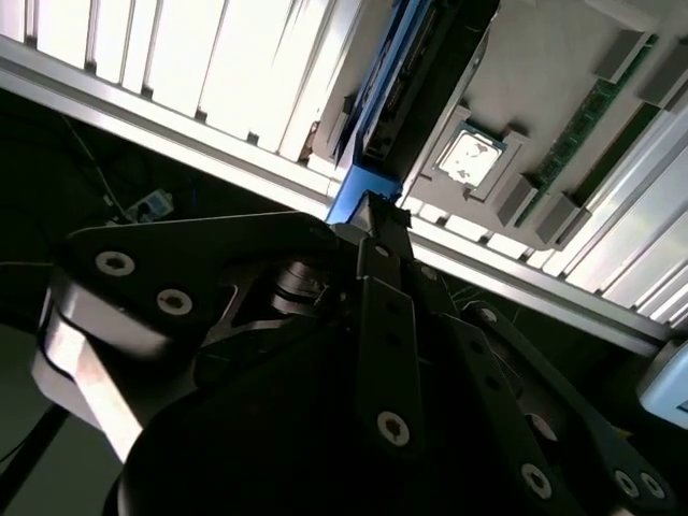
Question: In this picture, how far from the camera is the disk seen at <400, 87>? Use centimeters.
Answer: Approx. 14.2 centimeters.

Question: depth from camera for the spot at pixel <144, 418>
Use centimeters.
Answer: Approx. 6.6 centimeters.

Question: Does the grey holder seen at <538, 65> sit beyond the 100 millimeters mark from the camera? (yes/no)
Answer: Yes.

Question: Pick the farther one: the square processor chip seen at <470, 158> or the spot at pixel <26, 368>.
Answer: The spot at pixel <26, 368>.

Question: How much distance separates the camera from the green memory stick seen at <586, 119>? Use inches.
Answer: Approx. 10.6 inches.

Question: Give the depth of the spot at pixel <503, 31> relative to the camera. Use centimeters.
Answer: Approx. 26.1 centimeters.

